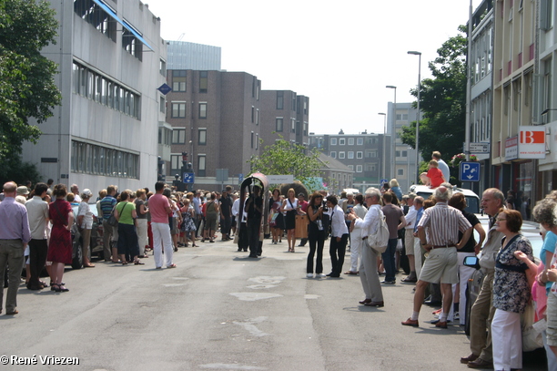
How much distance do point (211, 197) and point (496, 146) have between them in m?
19.0

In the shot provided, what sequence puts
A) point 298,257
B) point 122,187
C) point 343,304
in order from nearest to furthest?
point 343,304 → point 298,257 → point 122,187

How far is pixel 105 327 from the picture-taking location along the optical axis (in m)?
9.32

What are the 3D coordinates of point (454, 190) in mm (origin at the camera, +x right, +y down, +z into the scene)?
(4020, 104, 16871)

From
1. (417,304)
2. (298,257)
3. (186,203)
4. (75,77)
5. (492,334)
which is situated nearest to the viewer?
(492,334)

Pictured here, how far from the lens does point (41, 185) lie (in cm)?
1246

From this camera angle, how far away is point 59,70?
3108cm

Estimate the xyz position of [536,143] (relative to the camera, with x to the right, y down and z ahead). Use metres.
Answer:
(8.47, -1.37, 24.25)

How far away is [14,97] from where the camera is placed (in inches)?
1053

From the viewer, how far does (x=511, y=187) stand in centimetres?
3779

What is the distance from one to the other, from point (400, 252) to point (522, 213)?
15654 mm

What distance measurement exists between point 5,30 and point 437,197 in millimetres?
21439

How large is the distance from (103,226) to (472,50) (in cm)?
3590

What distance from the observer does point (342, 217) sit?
15.6m

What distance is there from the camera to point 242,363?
24.3ft

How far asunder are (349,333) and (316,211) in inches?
263

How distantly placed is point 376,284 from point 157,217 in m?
6.99

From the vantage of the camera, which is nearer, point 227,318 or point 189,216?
point 227,318

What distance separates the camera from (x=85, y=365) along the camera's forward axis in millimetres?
7209

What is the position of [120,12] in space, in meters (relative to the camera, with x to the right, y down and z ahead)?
(-8.42, -9.22, 39.49)

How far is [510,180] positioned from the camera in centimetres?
3819

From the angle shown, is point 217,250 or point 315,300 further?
point 217,250
